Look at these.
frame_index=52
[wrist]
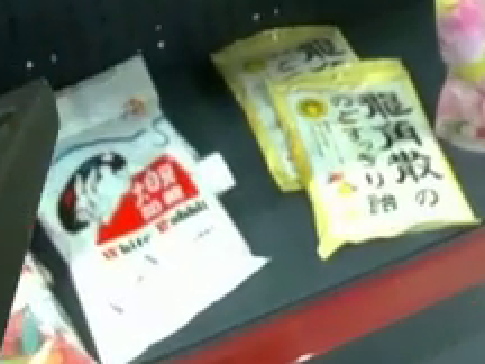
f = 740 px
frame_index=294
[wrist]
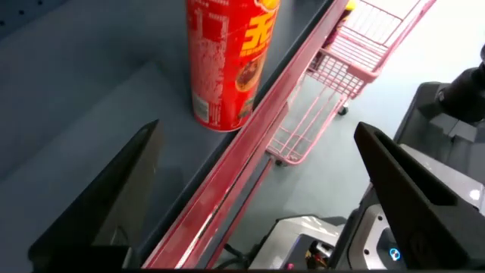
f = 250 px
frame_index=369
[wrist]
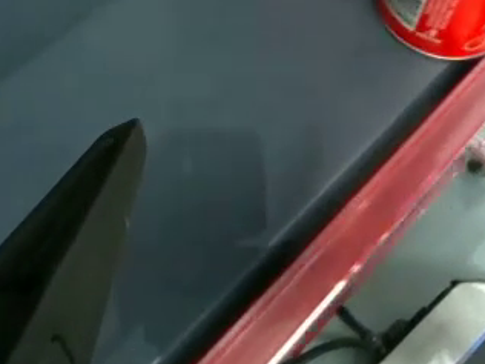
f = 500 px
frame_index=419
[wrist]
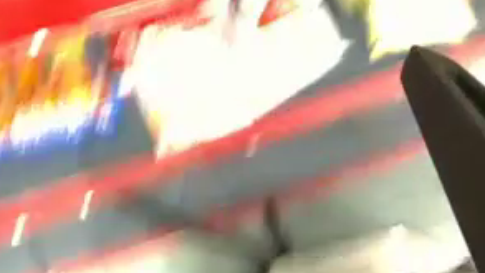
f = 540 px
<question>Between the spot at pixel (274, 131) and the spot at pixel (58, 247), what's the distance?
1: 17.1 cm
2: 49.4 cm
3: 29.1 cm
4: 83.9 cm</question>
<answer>2</answer>
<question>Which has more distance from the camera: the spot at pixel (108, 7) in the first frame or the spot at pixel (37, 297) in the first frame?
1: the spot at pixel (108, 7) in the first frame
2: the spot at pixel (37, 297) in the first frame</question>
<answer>1</answer>
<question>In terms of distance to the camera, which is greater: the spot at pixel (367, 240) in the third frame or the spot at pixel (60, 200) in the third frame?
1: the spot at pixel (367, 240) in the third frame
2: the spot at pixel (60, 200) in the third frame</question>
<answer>1</answer>
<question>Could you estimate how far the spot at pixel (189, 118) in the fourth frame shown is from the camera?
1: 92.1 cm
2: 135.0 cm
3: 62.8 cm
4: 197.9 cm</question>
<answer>3</answer>
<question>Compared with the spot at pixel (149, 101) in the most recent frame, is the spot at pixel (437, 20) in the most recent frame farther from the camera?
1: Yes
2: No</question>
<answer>1</answer>
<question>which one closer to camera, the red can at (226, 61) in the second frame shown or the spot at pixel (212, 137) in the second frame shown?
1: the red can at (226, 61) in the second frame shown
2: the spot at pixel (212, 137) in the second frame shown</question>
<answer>1</answer>
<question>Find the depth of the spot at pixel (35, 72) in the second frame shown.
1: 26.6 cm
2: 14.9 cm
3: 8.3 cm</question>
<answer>1</answer>
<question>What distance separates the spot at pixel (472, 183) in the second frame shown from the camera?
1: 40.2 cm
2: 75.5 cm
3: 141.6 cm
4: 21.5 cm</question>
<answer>1</answer>
